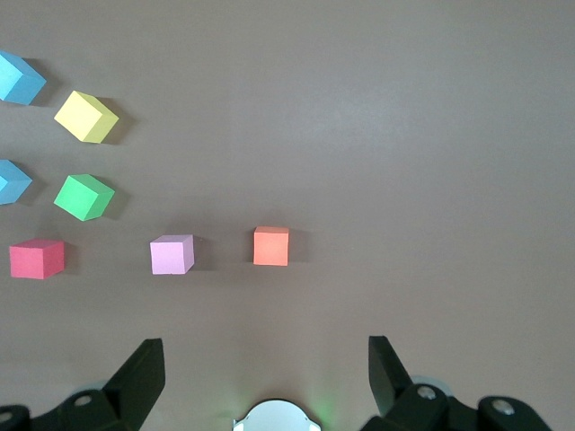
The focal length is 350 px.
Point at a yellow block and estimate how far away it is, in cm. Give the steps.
Pixel: (83, 114)
Edge pixels: (73, 134), (99, 100)
Size in pixels = sqrt((99 - 73)^2 + (134 - 100)^2) = 43 px
Actual size: about 7.5 cm
Distance from the camera = focal length * actual size / size in pixels = 350 * 7.5 / 43 = 61.0 cm
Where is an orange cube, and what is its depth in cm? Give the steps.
Pixel: (270, 240)
Edge pixels: (255, 245), (288, 246)
Size in pixels = sqrt((288 - 255)^2 + (246 - 245)^2) = 33 px
Actual size: about 6.0 cm
Distance from the camera = focal length * actual size / size in pixels = 350 * 6.0 / 33 = 63.6 cm
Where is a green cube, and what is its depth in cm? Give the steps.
Pixel: (83, 197)
Edge pixels: (72, 215), (95, 178)
Size in pixels = sqrt((95 - 72)^2 + (215 - 178)^2) = 44 px
Actual size: about 7.9 cm
Distance from the camera = focal length * actual size / size in pixels = 350 * 7.9 / 44 = 62.8 cm
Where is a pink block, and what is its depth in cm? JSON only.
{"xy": [37, 259], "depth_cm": 63.4}
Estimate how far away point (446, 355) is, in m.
0.721
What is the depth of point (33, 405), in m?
0.757
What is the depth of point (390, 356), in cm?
12.8
